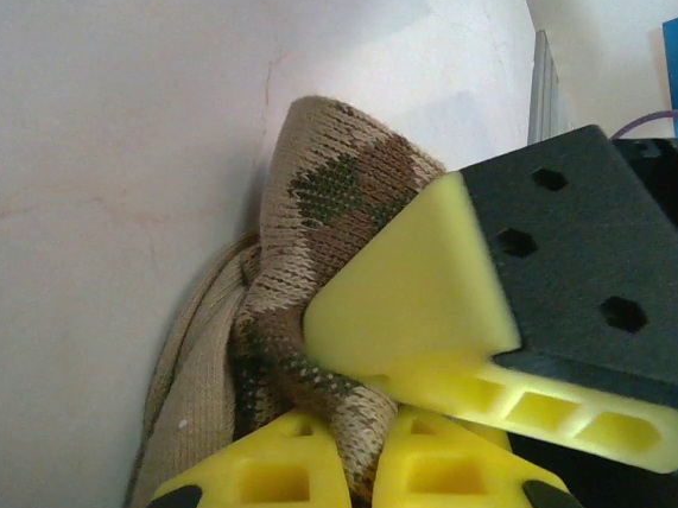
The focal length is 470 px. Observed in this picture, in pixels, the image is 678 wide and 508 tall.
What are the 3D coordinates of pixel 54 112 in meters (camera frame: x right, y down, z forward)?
(-0.053, -0.027, 0.089)

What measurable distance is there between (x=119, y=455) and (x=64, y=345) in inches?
0.93

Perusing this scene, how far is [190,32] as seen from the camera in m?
0.118

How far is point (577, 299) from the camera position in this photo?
6.4 centimetres

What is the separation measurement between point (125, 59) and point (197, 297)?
54mm

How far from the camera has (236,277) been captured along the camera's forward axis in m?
0.107

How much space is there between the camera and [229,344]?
0.310 feet

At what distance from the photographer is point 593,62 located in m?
0.606

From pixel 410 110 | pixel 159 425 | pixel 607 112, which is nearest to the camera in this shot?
pixel 159 425

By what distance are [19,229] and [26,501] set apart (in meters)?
0.045

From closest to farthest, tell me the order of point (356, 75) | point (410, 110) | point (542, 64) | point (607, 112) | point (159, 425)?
point (159, 425) → point (356, 75) → point (410, 110) → point (542, 64) → point (607, 112)

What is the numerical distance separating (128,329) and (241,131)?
0.061 meters

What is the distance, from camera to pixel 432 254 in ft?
0.241

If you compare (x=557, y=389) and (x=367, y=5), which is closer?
(x=557, y=389)

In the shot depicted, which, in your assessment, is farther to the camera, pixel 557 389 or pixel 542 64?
pixel 542 64

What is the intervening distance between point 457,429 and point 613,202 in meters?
0.046

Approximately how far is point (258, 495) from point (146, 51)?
95 millimetres

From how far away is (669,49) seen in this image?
563mm

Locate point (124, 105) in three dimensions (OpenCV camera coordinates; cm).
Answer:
(-4.6, -3.2, 10.0)

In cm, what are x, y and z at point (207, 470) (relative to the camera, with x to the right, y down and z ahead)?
(-1.9, 3.1, 6.8)

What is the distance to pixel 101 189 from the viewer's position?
94 mm

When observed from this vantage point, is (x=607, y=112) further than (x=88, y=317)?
Yes

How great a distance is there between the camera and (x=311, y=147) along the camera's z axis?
0.103 metres
